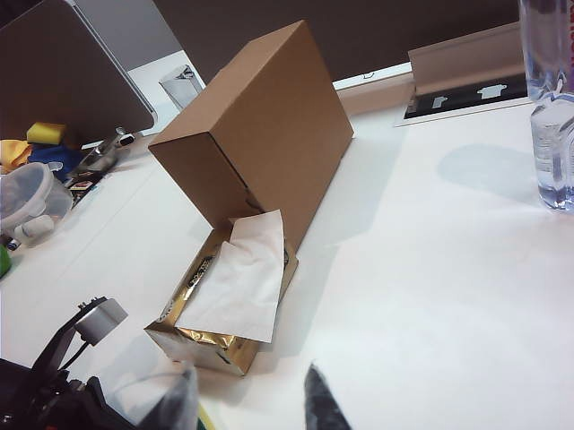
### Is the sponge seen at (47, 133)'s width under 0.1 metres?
Yep.

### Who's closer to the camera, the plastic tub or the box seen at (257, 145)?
The box.

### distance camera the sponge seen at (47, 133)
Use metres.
1.030 metres.

